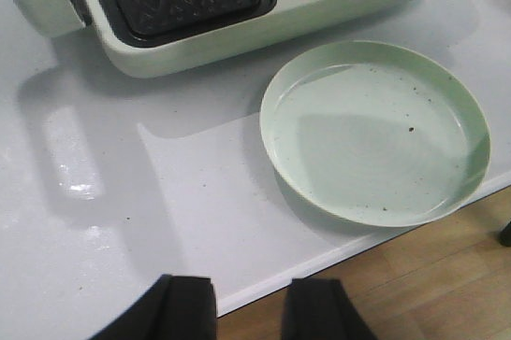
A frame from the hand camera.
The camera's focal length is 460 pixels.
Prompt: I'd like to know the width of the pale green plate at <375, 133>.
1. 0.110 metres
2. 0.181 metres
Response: 2

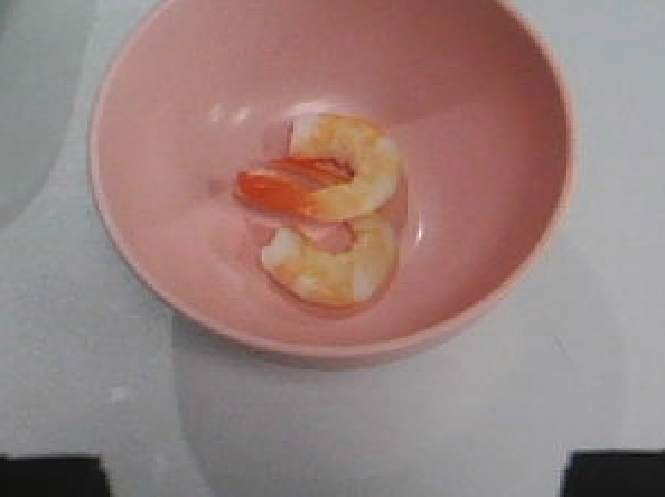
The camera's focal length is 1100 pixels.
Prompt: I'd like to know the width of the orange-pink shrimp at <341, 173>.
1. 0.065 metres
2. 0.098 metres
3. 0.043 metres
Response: 3

